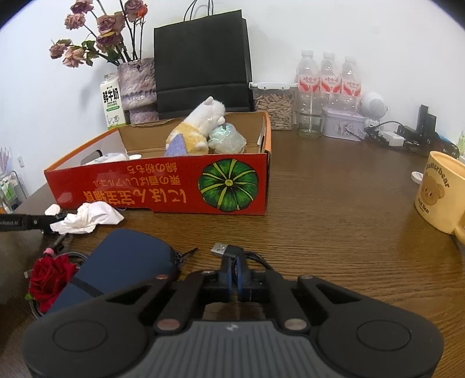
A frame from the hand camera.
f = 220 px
Would a stick that only spans the distance from the camera to the green pumpkin be long enough to touch the white-and-yellow plush toy from the camera? no
Would a gripper nudging the dark blue case at [128, 257] straight to the image's vertical midline push it left or right? right
If you cut the photo in half but wanted to keep the part of the dark blue case at [128, 257], which half would you throw away, right or left? right
